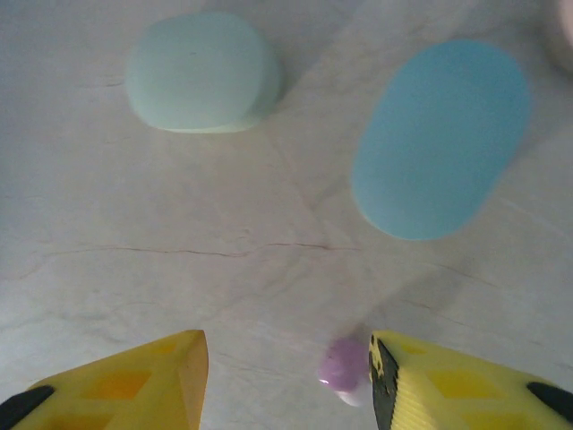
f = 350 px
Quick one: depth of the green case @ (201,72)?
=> 0.123 m or so.
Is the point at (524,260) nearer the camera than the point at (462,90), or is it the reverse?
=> That would be the point at (462,90).
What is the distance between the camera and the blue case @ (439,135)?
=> Close to 0.100 m.
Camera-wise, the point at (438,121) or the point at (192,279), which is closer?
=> The point at (438,121) is the nearer one.
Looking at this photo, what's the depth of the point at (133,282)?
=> Maybe 0.179 m.
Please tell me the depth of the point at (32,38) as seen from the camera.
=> Close to 0.182 m.
